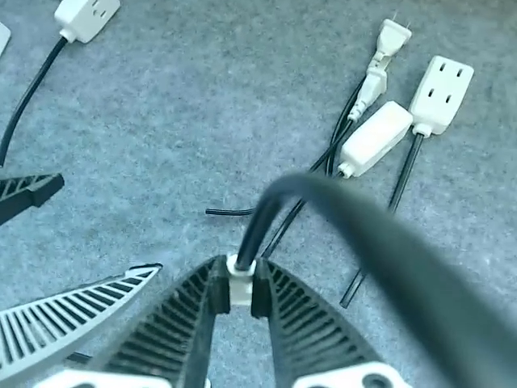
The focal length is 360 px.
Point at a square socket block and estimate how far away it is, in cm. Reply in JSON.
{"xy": [439, 95], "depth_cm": 24.8}
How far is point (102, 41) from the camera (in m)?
0.309
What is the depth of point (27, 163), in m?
0.282
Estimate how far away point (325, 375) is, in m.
0.076
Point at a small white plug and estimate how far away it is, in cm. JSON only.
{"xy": [241, 286], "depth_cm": 12.2}
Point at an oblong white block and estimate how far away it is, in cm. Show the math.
Pixel: (376, 137)
Edges: (338, 172), (405, 110)
Size in the image = √((405 - 338)² + (172 - 110)²) = 91 px
Physical size ≈ 5.8 cm
Distance from the camera = focal length × physical size / size in the image = 360 × 5.8 / 91 = 22.9 cm
